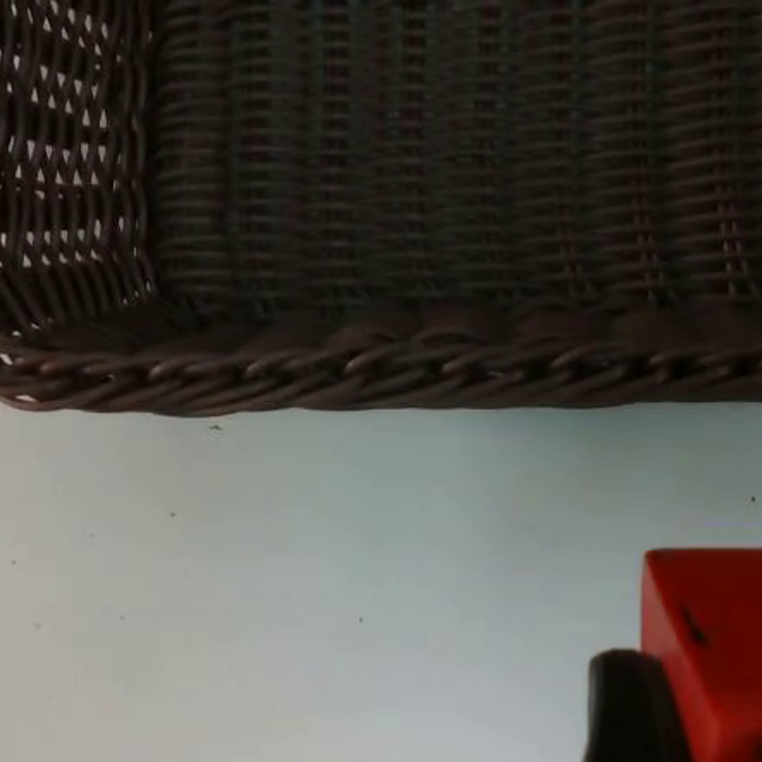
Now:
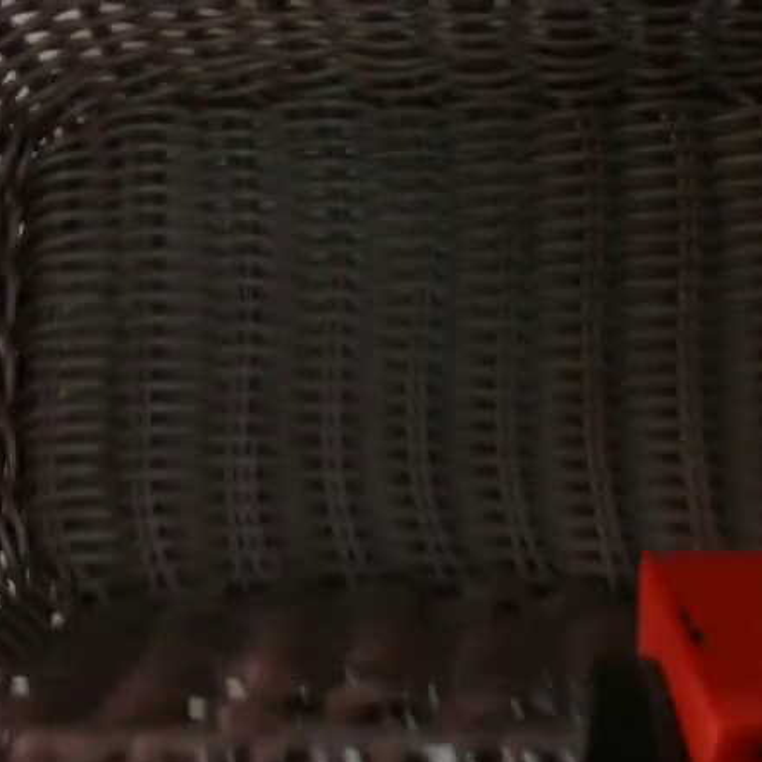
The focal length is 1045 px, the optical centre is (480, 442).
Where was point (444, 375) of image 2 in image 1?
[502, 133]
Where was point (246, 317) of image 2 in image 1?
[335, 93]
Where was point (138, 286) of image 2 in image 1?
[246, 73]
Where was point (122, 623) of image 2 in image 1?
[235, 333]
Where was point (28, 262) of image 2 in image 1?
[156, 59]
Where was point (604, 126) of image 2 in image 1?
out of view
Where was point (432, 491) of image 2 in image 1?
[493, 228]
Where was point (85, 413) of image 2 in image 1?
[202, 175]
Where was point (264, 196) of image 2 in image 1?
out of view
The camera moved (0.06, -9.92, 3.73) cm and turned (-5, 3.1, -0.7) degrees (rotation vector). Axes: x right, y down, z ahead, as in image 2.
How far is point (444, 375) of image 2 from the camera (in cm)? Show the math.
Match in image 1: (502, 133)
Lens distortion: small
With the camera's turn undone = (502, 133) rotated by (5, -3.1, 0.7) degrees = (450, 31)
Parallax in y = 31 − 375 = -344 px
Pixels from centre = 31 − 442 = -411 px
Depth = (focal length × move down − pixels from centre × move ahead) / parallax = (1045 × (-9.92) − (-411) × 3.73) / (-344) = (-10366.4 − (-1533.03)) / (-344) = -8833.37 / (-344) = 25.7 cm
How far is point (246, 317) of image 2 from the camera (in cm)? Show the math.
Match in image 1: (335, 93)
Lens distortion: small
With the camera's turn undone = (335, 93) rotated by (5, -3.1, 0.7) degrees = (276, -18)
Parallax in y = -18 − 317 = -335 px
Pixels from centre = -18 − 442 = -460 px
Depth = (focal length × move down − pixels from centre × move ahead) / parallax = (1045 × (-9.92) − (-460) × 3.73) / (-335) = (-10366.4 − (-1715.8)) / (-335) = -8650.6 / (-335) = 25.8 cm
